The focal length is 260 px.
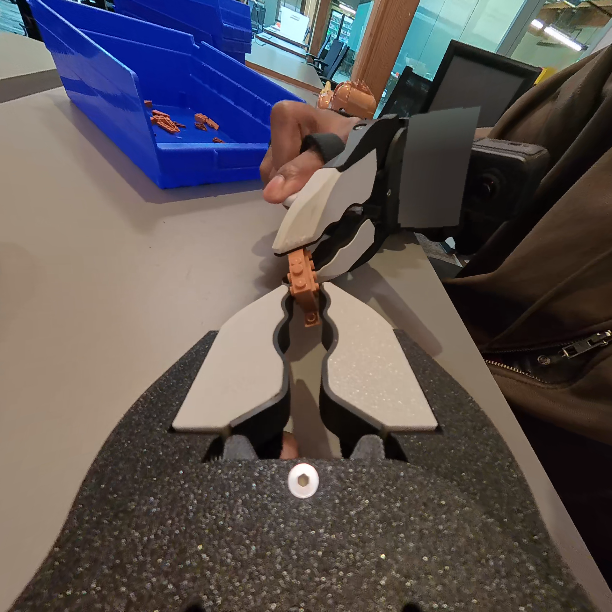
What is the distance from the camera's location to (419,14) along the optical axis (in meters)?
3.436

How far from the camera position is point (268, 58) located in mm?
1846

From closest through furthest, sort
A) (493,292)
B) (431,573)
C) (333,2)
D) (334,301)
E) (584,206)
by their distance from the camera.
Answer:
(431,573) < (334,301) < (584,206) < (493,292) < (333,2)

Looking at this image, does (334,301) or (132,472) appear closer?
(132,472)

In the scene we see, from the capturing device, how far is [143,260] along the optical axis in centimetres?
21.8

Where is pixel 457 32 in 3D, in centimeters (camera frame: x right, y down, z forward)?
(190.9, -345.9, 324.1)

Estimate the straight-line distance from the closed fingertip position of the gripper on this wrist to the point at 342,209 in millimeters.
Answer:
54

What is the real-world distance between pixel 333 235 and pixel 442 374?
0.130m

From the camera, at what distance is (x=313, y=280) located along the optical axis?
12.2 centimetres

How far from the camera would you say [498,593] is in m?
0.037

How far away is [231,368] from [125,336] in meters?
0.134

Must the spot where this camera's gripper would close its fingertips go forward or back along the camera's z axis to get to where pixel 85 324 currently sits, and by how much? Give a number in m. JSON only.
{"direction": "forward", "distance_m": 0.024}

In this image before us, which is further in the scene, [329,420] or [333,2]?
[333,2]

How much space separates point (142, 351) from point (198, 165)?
0.224 metres

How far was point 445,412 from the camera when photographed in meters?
0.066

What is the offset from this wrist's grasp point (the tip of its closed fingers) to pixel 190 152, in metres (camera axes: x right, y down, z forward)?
(-0.120, -0.151, 0.124)

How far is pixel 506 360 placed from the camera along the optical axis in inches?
10.83

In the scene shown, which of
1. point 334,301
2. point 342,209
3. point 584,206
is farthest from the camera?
point 584,206

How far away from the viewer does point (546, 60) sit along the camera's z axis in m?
3.273

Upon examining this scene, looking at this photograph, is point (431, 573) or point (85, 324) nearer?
point (431, 573)

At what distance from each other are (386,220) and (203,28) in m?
0.876

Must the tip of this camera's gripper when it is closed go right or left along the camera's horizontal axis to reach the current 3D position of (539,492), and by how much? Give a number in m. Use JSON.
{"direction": "right", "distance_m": 0.167}

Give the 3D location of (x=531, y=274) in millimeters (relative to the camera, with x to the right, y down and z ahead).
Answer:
(216, -30, 247)

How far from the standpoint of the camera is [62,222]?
0.219 metres

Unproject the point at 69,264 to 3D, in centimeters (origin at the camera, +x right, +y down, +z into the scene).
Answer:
(-17.9, -3.1, 19.4)

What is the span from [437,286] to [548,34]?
212.55 inches

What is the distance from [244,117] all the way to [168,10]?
591 millimetres
